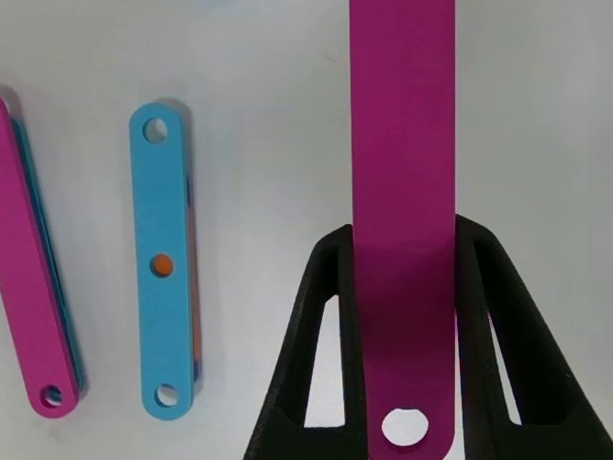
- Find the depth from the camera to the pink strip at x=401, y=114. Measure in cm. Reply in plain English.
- Relative to the camera, the pink strip at x=401, y=114 sits at a depth of 11.5 cm.
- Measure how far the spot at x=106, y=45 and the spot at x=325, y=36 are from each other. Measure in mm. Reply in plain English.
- Taking depth into account, the spot at x=106, y=45 and the spot at x=325, y=36 are 85 mm apart.
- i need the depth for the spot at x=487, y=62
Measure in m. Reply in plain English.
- The spot at x=487, y=62 lies at roughly 0.220 m from the camera.
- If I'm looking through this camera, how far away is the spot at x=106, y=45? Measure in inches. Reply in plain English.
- The z-distance from the camera to the spot at x=106, y=45 is 9.5 in.
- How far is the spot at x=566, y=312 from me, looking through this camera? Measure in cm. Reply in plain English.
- Seen from the camera, the spot at x=566, y=312 lies at a depth of 21.7 cm.
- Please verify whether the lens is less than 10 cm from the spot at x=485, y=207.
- no
